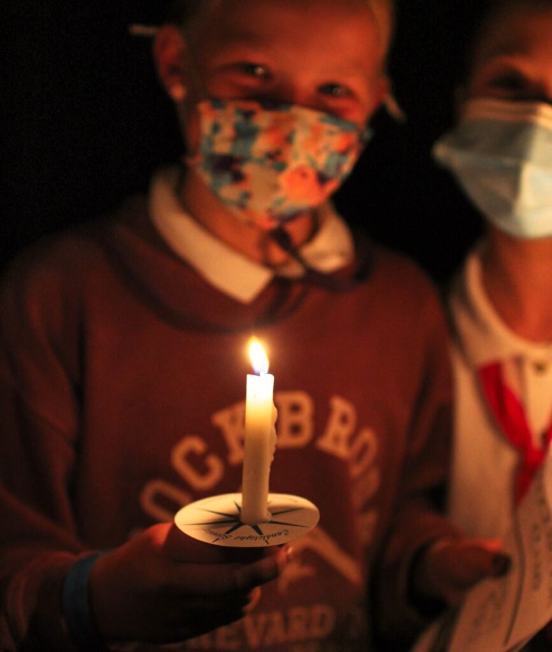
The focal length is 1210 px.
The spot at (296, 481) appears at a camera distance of 98.0 cm.
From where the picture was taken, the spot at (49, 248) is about 97.8 cm away.
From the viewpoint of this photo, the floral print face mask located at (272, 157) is 93.9 cm away.
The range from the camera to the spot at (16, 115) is 103.1 cm.
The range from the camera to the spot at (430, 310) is 107.4 cm.
